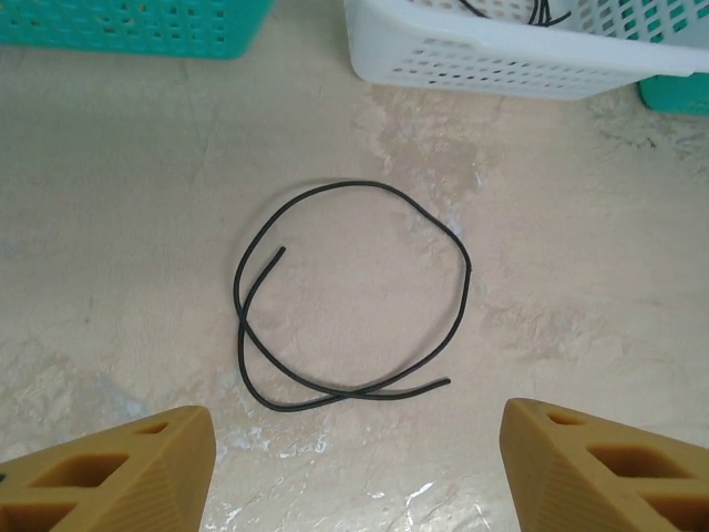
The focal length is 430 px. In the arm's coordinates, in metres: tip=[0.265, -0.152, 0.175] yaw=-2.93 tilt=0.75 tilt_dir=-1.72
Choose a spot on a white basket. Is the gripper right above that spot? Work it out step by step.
White basket: at (422, 30)
Where the gripper would land: (265, 387)
Error right in the picture ≈ 0.048 m
Error up in the picture ≈ 0.155 m
Picture right, in the arm's axes = (cos(yaw), sin(yaw)) = (cos(-2.93), sin(-2.93)) = (-0.978, -0.210)
Picture up, in the arm's axes = (-sin(yaw), cos(yaw)) = (0.210, -0.978)
Move = error right × picture right + error up × picture up = 0.048 × (-0.978, -0.210) + 0.155 × (0.210, -0.978) = (-0.014, -0.162) m
New position = tip + move = (0.265, -0.152) + (-0.014, -0.162) = (0.251, -0.314) m
Length of the move = √((-0.014)² + (-0.162)²) = 0.163 m
Lined up (within 0.02 m)? 0.163 ≥ 0.02, so no
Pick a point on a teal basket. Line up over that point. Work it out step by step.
Teal basket: at (183, 28)
Where the gripper would land: (265, 387)
Error right in the picture ≈ -0.057 m
Error up in the picture ≈ 0.177 m
Picture right, in the arm's axes = (cos(yaw), sin(yaw)) = (cos(-2.93), sin(-2.93)) = (-0.978, -0.210)
Picture up, in the arm's axes = (-sin(yaw), cos(yaw)) = (0.210, -0.978)
Move = error right × picture right + error up × picture up = -0.057 × (-0.978, -0.210) + 0.177 × (0.210, -0.978) = (0.093, -0.161) m
New position = tip + move = (0.265, -0.152) + (0.093, -0.161) = (0.358, -0.313) m
Length of the move = √(0.093² + (-0.161)²) = 0.186 m
Already lined up (within 0.02 m)? 0.186 ≥ 0.02, so no
